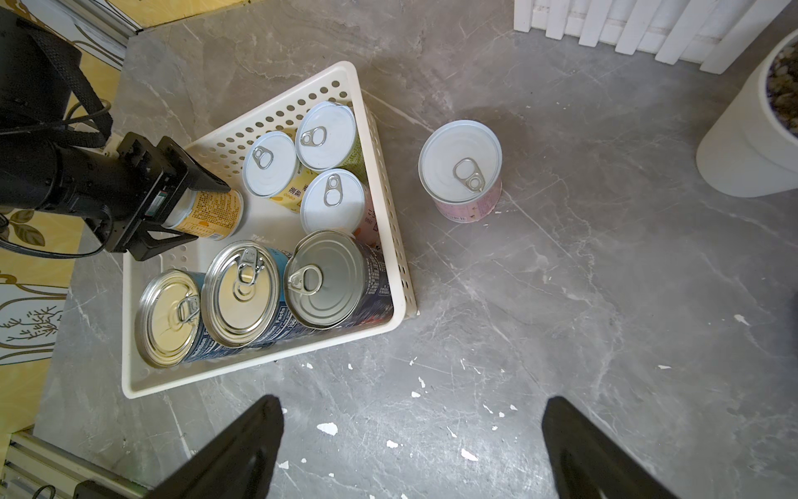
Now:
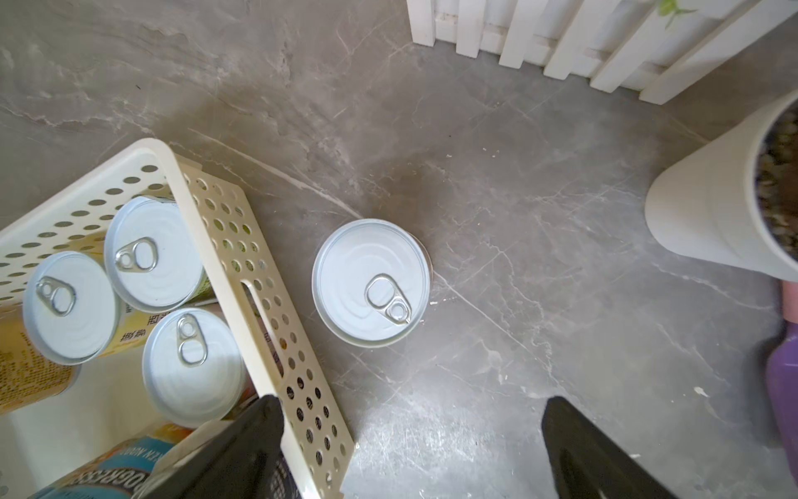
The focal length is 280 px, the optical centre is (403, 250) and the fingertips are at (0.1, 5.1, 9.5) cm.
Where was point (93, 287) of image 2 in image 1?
[283, 155]
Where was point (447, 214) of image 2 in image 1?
[519, 148]
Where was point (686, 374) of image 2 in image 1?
[727, 301]
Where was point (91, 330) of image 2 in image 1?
[275, 180]
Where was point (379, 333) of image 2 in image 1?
[458, 196]
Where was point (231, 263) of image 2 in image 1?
[373, 138]
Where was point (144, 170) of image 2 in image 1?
[332, 84]
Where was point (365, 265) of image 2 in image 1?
[457, 151]
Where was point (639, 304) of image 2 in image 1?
[683, 233]
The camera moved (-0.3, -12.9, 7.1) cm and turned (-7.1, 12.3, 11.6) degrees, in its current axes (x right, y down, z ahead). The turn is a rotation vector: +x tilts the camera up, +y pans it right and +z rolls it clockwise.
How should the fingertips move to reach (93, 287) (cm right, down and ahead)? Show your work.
In image 1: (283, 155)
Lens distortion: small, but non-square pixels can throw off triangulation
Estimated depth ≈ 20.2 cm
Right of the camera ≈ -22.5 cm
Down from the camera ≈ 2.5 cm
Offset = (right, down, depth) − fingertips = (-22.5, 2.5, 20.2) − (0.1, 5.1, 9.5) = (-22.6, -2.6, 10.7) cm
If I closed now, would that point be between the fingertips? no
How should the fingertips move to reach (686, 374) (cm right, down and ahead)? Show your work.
In image 1: (727, 301)
Lens distortion: small
Corrected for the turn = (727, 301) rotated by (7.1, -12.3, -11.6) degrees = (613, 211)
Shift in y = 211 − 374 = -163 px
Pixels from centre = 211 − 250 = -39 px
Depth = (focal length × move down − pixels from centre × move ahead) ÷ shift = (280 × (-12.9) − (-39) × 7.1) ÷ (-163) = (-3612 − (-276.9)) ÷ (-163) = -3335.1 ÷ (-163) = 20.5 cm
Right of the camera ≈ 20.7 cm
Down from the camera ≈ 8.4 cm
Offset = (right, down, depth) − fingertips = (20.7, 8.4, 20.5) − (0.1, 5.1, 9.5) = (20.6, 3.3, 11.0) cm
If I closed now, would that point be between the fingertips? no
